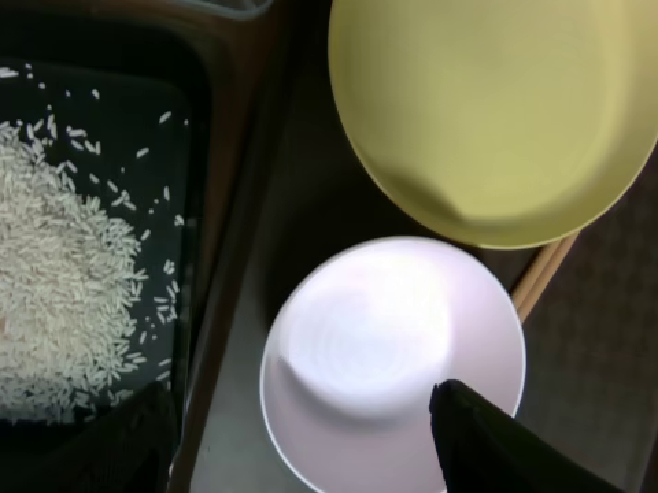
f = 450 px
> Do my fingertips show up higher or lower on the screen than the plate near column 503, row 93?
In the picture, the fingertips appear lower than the plate near column 503, row 93.
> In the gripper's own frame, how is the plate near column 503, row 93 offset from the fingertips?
In the end effector's own frame, reaching the plate near column 503, row 93 takes a move of 109 mm right, 42 mm up and 179 mm forward.
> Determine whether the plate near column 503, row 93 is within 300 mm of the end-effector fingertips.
Yes
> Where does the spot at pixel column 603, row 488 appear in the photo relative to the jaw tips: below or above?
In the photo, the spot at pixel column 603, row 488 is below the jaw tips.
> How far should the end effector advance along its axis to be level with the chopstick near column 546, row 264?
Along the gripper's pointing direction, the chopstick near column 546, row 264 lies ahead of the fingertips by 151 mm.
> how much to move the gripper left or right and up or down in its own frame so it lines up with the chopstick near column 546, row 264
In the end effector's frame, pointing the fingers straight at the chopstick near column 546, row 264 calls for a shift of 140 mm right and 47 mm down.
